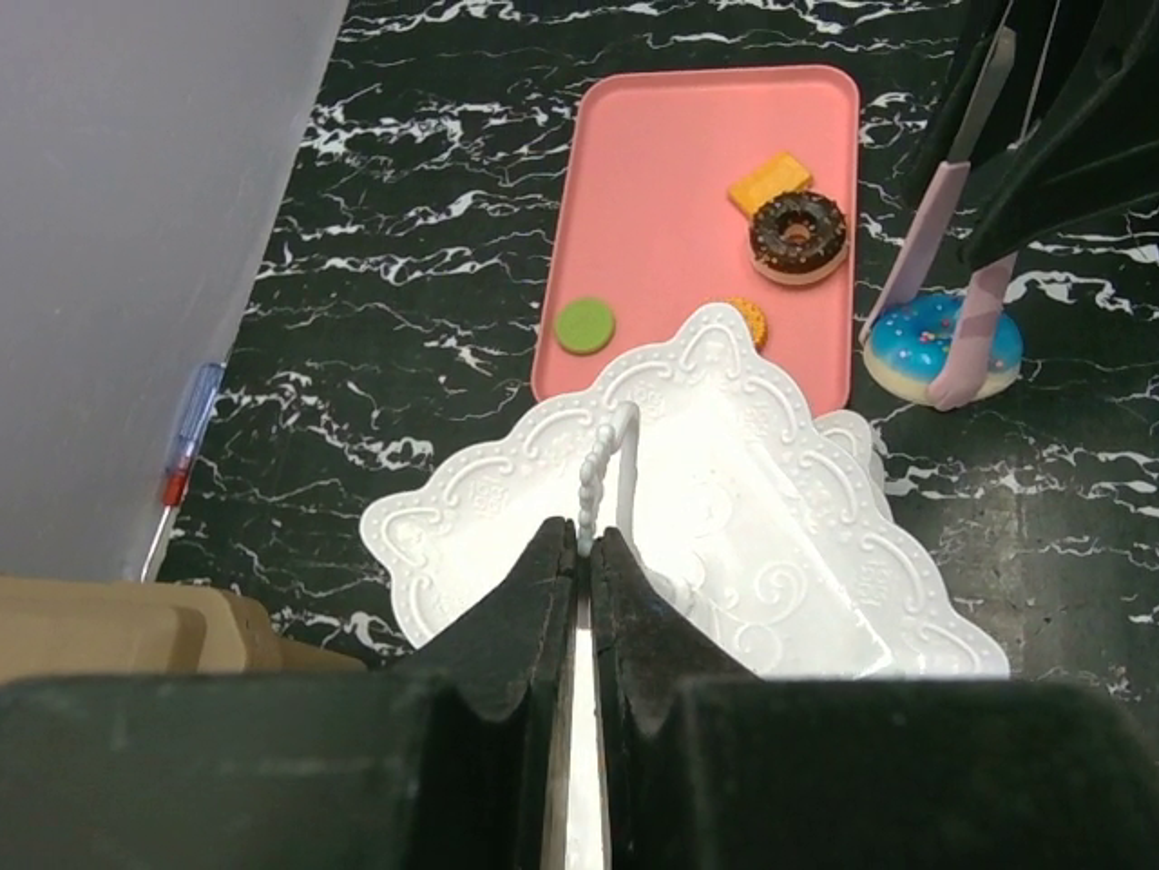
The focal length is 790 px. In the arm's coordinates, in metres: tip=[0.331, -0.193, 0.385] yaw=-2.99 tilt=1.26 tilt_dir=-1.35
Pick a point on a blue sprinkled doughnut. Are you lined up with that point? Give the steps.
Blue sprinkled doughnut: at (915, 327)
Where the gripper would land, going straight down: (703, 686)
Offset right in the picture ≈ 0.112 m
Offset up in the picture ≈ 0.138 m
Picture right, in the arm's axes = (cos(yaw), sin(yaw)) = (cos(-2.99), sin(-2.99)) = (-0.989, -0.151)
Picture up, in the arm's axes = (-sin(yaw), cos(yaw)) = (0.151, -0.989)
Move = offset right · picture right + offset up · picture up = 0.112 · (-0.989, -0.151) + 0.138 · (0.151, -0.989) = (-0.090, -0.153) m
New position = tip + move = (0.331, -0.193) + (-0.090, -0.153) = (0.241, -0.346) m
Distance to move = √((-0.090)² + (-0.153)²) = 0.178 m
Lined up (within 0.02 m)? 0.178 ≥ 0.02, so no
